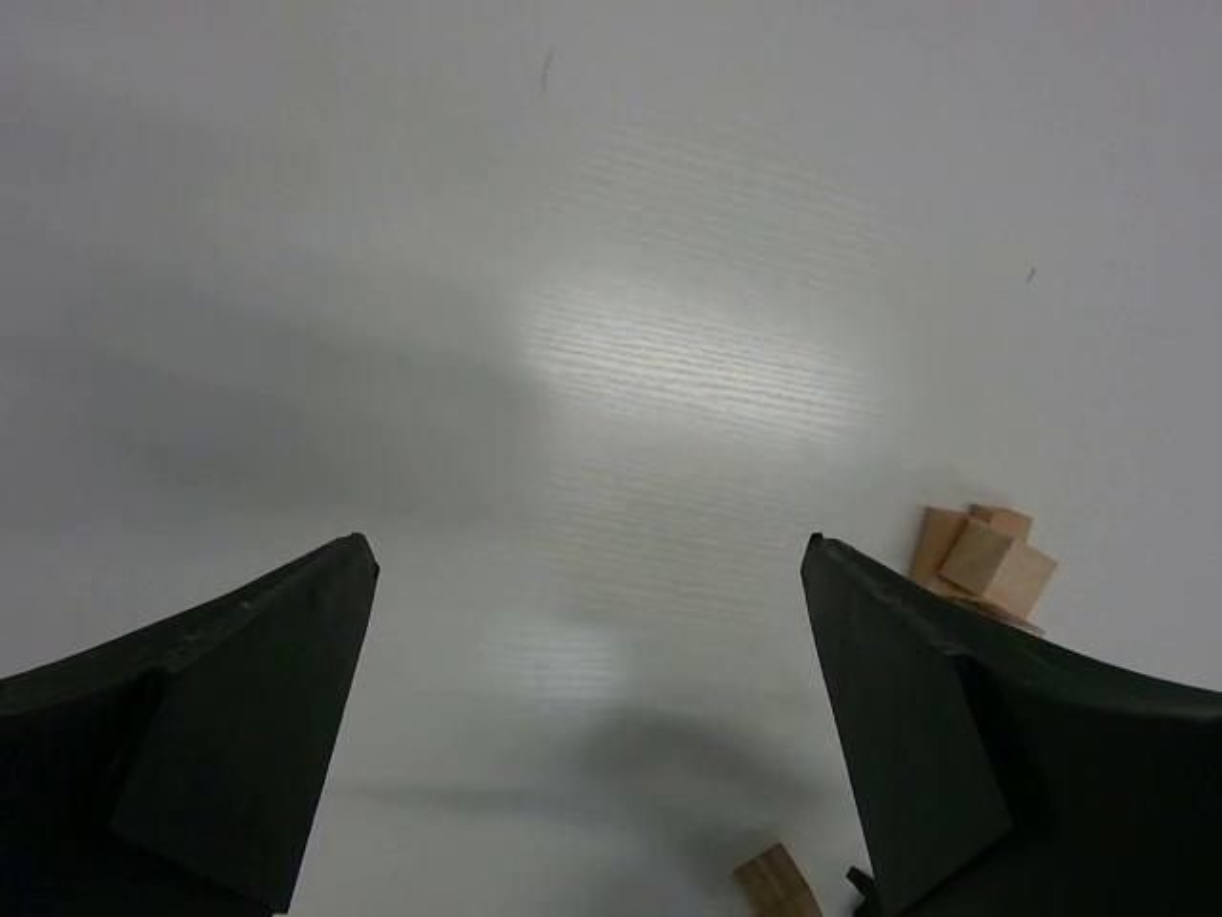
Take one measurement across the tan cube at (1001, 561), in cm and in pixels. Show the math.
True size ≈ 3.0 cm
Edges: (981, 597), (1016, 537)
Size in the image = sqrt((1016 - 981)^2 + (597 - 537)^2) = 69 px
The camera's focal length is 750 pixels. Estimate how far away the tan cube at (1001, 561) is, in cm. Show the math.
Depth = focal length * true size / size in the image = 750 * 3.0 / 69 = 32.6 cm
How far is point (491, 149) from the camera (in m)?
0.279
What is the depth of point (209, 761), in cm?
8.9
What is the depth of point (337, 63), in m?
0.261
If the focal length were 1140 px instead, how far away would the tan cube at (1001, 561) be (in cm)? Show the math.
Depth = focal length * true size / size in the image = 1140 * 3.0 / 69 = 49.6 cm
